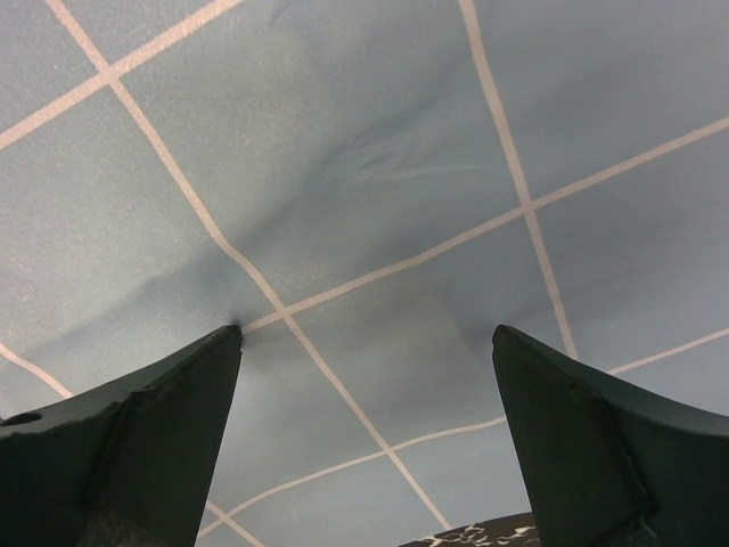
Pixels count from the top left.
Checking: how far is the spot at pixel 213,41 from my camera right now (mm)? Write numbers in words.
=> one hundred four millimetres
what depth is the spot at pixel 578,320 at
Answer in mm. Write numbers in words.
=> one hundred fifty-five millimetres
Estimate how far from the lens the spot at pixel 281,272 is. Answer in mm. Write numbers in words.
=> one hundred forty millimetres
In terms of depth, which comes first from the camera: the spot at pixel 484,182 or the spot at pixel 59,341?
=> the spot at pixel 484,182
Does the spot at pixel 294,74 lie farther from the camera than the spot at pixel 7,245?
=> no
